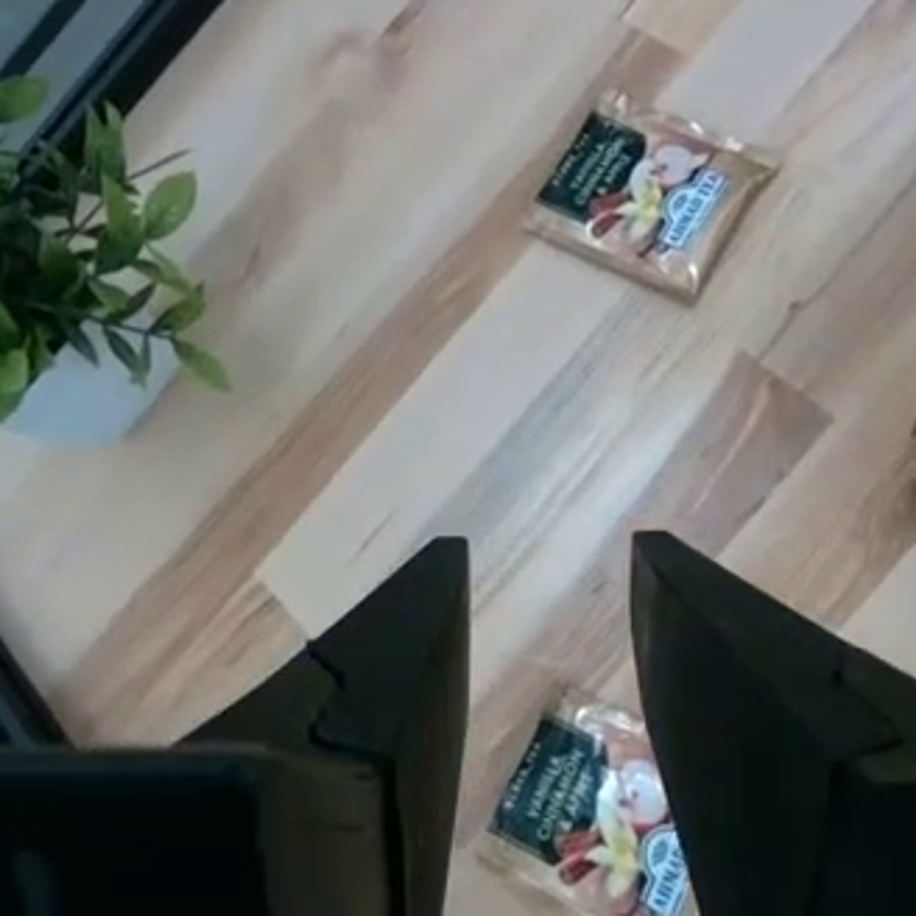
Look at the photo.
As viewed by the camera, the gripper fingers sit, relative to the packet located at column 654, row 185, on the left.
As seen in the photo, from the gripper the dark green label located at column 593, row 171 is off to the right.
